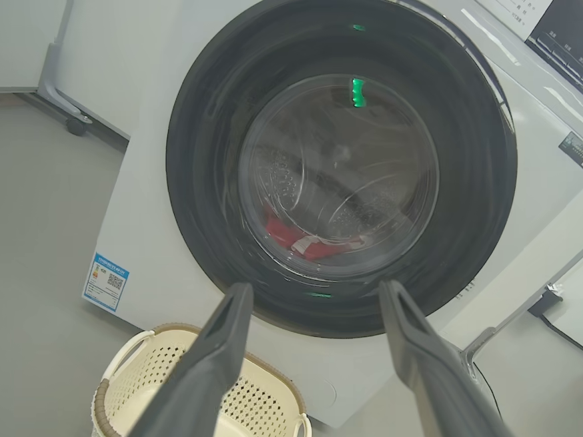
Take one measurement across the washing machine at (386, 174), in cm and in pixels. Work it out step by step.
Physical size ≈ 53.1 cm
Edges: (161, 57), (525, 246)
Apparent size = √((525 − 161)² + (246 − 57)²) = 410 px
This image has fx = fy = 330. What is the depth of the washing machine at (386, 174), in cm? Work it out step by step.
Distance from the camera = focal length × physical size ÷ apparent size = 330 × 53.1 ÷ 410 = 42.7 cm
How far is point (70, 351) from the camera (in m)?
0.49
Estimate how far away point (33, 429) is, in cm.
39.0
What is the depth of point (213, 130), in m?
0.41
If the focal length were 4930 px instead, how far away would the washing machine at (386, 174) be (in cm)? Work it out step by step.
Distance from the camera = focal length × physical size ÷ apparent size = 4930 × 53.1 ÷ 410 = 638.5 cm
